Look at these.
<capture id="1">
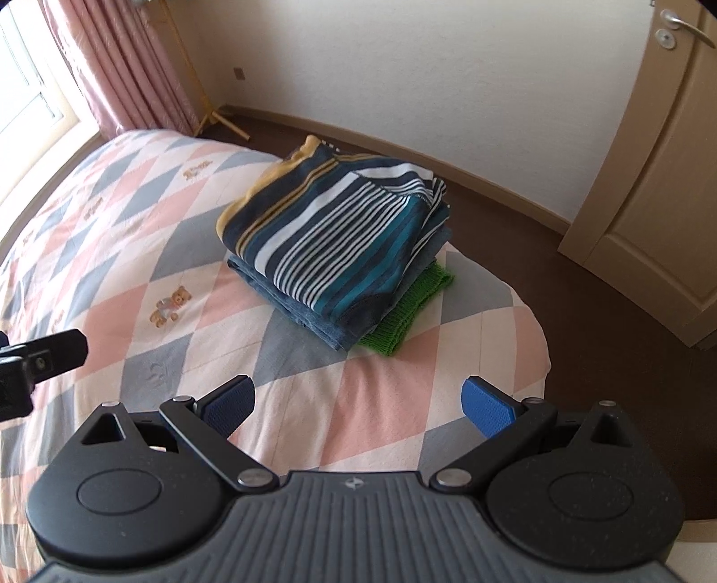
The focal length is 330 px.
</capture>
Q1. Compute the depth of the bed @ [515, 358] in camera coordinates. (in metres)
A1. About 0.421 meters from the camera.

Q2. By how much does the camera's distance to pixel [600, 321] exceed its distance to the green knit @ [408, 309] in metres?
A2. Pixel [600, 321] is farther by 0.544 meters.

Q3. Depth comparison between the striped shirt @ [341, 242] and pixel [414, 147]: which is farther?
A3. Pixel [414, 147] is farther.

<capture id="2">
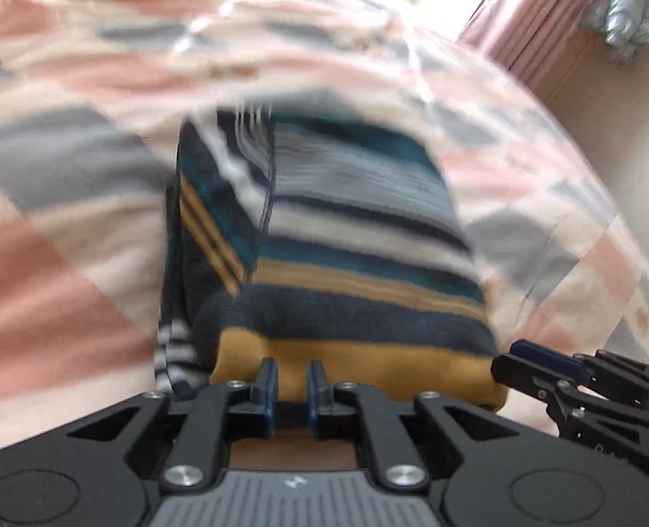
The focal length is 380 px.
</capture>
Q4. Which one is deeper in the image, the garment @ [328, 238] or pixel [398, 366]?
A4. The garment @ [328, 238] is more distant.

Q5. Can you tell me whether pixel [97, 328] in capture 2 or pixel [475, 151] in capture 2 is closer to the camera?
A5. Pixel [97, 328] in capture 2 is the nearer one.

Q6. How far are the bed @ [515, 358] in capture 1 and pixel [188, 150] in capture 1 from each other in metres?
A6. I get 0.861 meters.

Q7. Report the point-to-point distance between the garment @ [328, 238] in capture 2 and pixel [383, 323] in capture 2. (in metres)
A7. Around 0.061 meters, point to point.

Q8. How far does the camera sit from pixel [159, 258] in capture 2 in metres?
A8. 0.232 meters or so.

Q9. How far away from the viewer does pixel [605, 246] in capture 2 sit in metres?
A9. 0.488 meters from the camera.

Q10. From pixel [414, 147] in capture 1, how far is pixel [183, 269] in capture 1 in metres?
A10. About 1.171 meters apart.

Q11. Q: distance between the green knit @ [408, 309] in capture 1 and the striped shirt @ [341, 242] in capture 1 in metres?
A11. About 0.126 meters, straight-line.

